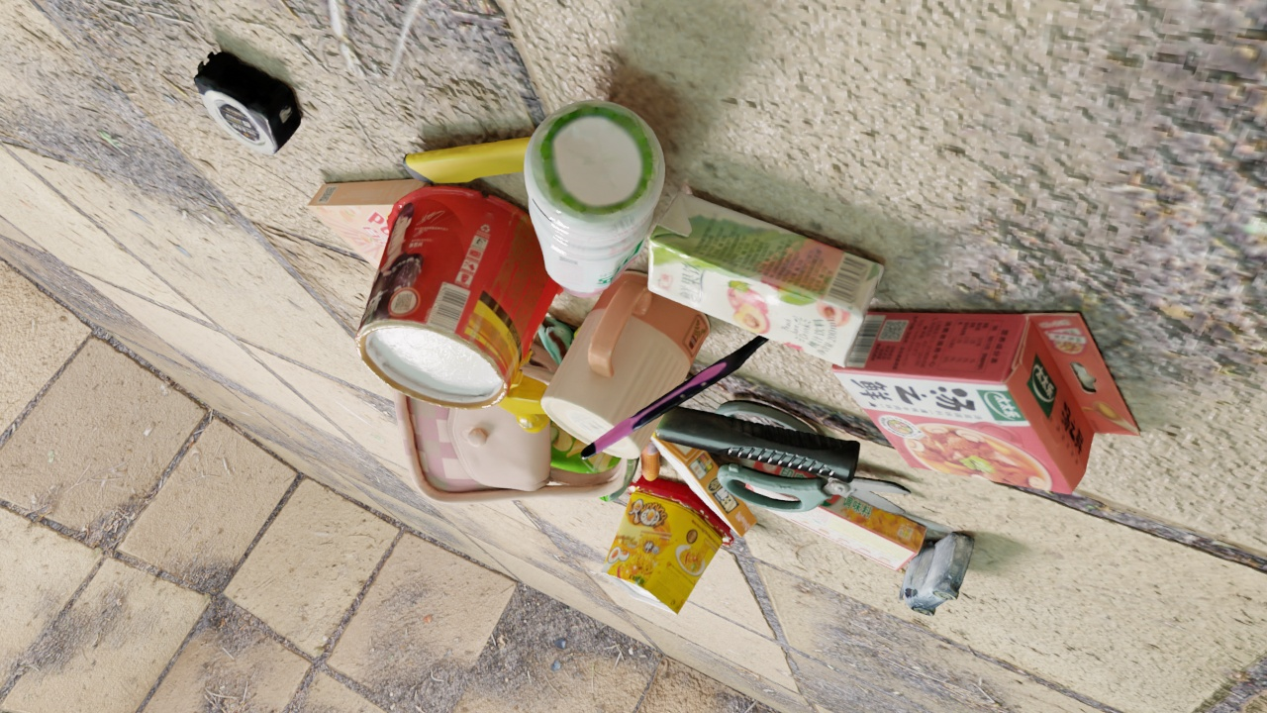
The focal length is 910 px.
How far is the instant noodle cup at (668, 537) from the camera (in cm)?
104.1
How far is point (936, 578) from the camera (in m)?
0.758
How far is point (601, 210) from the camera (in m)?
0.484
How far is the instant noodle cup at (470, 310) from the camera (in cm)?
64.3
